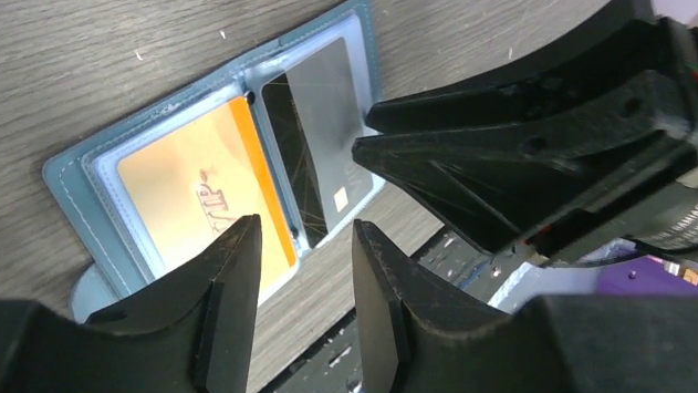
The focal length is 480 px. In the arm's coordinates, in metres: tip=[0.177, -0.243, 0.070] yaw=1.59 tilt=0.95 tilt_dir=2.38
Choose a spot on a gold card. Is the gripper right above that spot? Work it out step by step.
Gold card: at (197, 178)
Spot straight below the gripper: (215, 193)
Error right in the image ≈ -0.007 m
Error up in the image ≈ 0.007 m
Image right, in the arm's axes = (cos(yaw), sin(yaw)) = (cos(1.59), sin(1.59)) = (-0.019, 1.000)
Image up, in the arm's axes = (-sin(yaw), cos(yaw)) = (-1.000, -0.019)
Move = error right × image right + error up × image up = -0.007 × (-0.019, 1.000) + 0.007 × (-1.000, -0.019) = (-0.007, -0.007) m
Goal = tip + move = (0.177, -0.243) + (-0.007, -0.007) = (0.170, -0.250) m
Distance to move = √((-0.007)² + (-0.007)²) = 0.010 m
Lined up (within 0.02 m)? 0.010 < 0.02, so yes
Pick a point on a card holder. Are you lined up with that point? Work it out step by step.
Card holder: at (236, 150)
Spot straight below the gripper: (215, 193)
Error right in the image ≈ 0.010 m
Error up in the image ≈ 0.015 m
Image right, in the arm's axes = (cos(yaw), sin(yaw)) = (cos(1.59), sin(1.59)) = (-0.019, 1.000)
Image up, in the arm's axes = (-sin(yaw), cos(yaw)) = (-1.000, -0.019)
Move = error right × image right + error up × image up = 0.010 × (-0.019, 1.000) + 0.015 × (-1.000, -0.019) = (-0.015, 0.010) m
Goal = tip + move = (0.177, -0.243) + (-0.015, 0.010) = (0.162, -0.233) m
Distance to move = √((-0.015)² + 0.010²) = 0.018 m
Lined up (within 0.02 m)? 0.018 < 0.02, so yes
